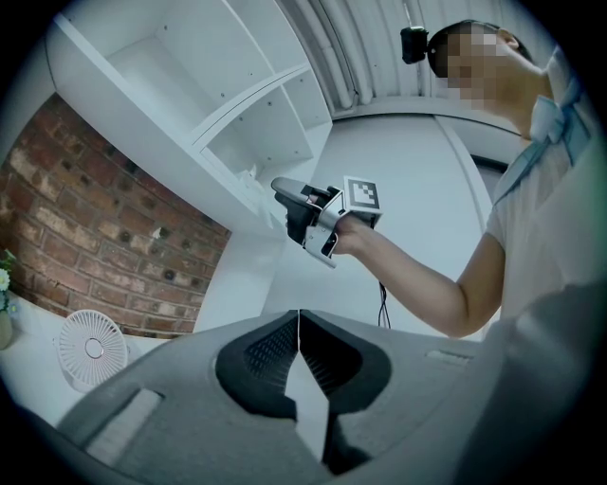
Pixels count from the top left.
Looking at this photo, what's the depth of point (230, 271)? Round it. 17 inches
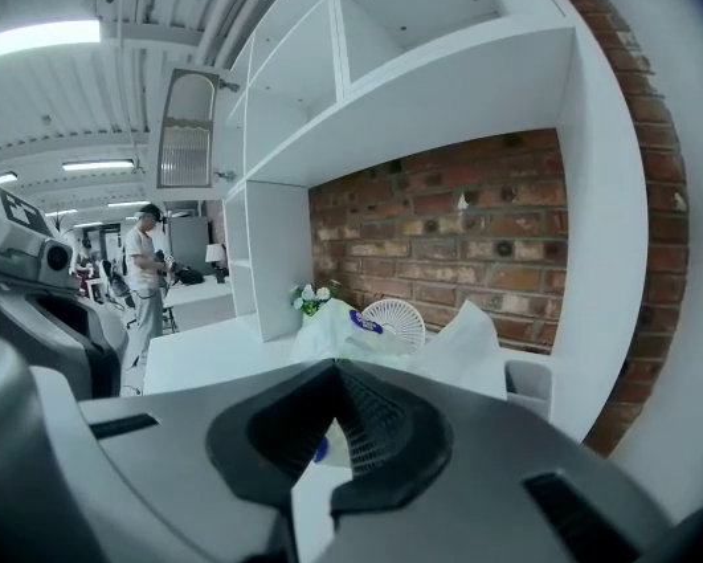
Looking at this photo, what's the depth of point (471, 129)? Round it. 11 inches
